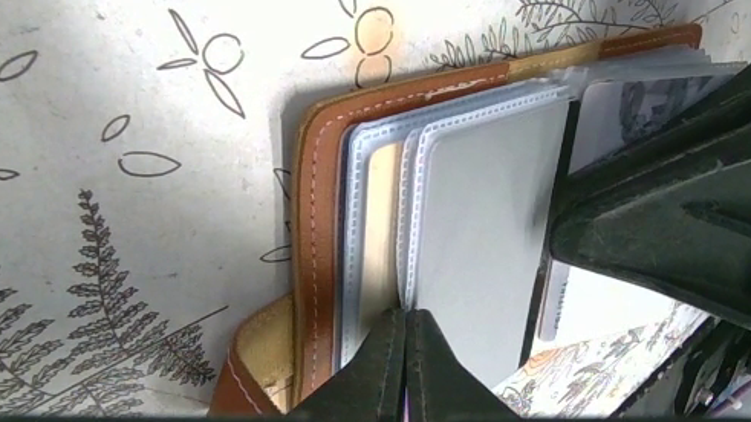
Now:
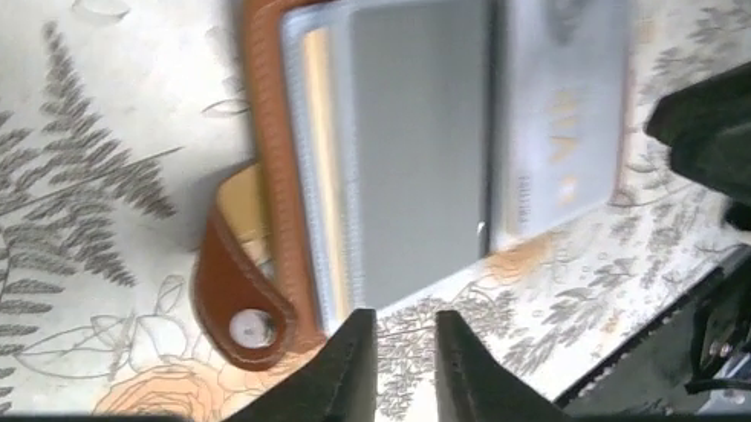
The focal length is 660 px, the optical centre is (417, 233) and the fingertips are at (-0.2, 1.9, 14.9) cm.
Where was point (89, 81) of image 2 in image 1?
[126, 252]
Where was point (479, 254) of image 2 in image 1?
[518, 365]
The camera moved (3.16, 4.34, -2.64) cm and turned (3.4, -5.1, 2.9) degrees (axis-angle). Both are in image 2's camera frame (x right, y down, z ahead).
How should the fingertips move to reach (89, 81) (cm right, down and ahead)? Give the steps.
In image 1: (126, 252)
Lens distortion: small
Corrected for the turn = (126, 252) rotated by (-3.4, 5.1, -2.9) degrees = (195, 303)
Disparity in y = 303 - 81 = 222 px
Pixels from centre = 303 - 233 = 70 px
Depth = (focal length * move down - pixels from centre * move ahead) / disparity = (660 * 4.34 - 70 * (-2.64)) / 222 = (2864.4 - (-184.8)) / 222 = 3049.2 / 222 = 13.7 cm
Right of the camera = (x - centre x) * depth / focal length = (89 - 417) * 13.7 / 660 = -6.8 cm
Down from the camera = (y - centre y) * depth / focal length = (81 - 233) * 13.7 / 660 = -3.2 cm
From the fingertips = (right, down, depth) - fingertips = (-6.8, -3.2, 13.7) - (-0.2, 1.9, 14.9) = (-6.6, -5.1, -1.2) cm
Would the fingertips close on that exact spot? no
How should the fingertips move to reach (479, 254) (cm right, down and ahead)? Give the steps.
In image 1: (518, 365)
Lens distortion: small
Corrected for the turn = (518, 365) rotated by (-3.4, 5.1, -2.9) degrees = (589, 402)
Disparity in y = 402 - 254 = 148 px
Pixels from centre = 402 - 233 = 169 px
Depth = (focal length * move down - pixels from centre * move ahead) / disparity = (660 * 4.34 - 169 * (-2.64)) / 148 = (2864.4 - (-446.16)) / 148 = 3310.56 / 148 = 22.4 cm
Right of the camera = (x - centre x) * depth / focal length = (479 - 417) * 22.4 / 660 = 2.1 cm
Down from the camera = (y - centre y) * depth / focal length = (254 - 233) * 22.4 / 660 = 0.7 cm
From the fingertips = (right, down, depth) - fingertips = (2.1, 0.7, 22.4) - (-0.2, 1.9, 14.9) = (2.3, -1.2, 7.5) cm
Would the fingertips close on that exact spot? no
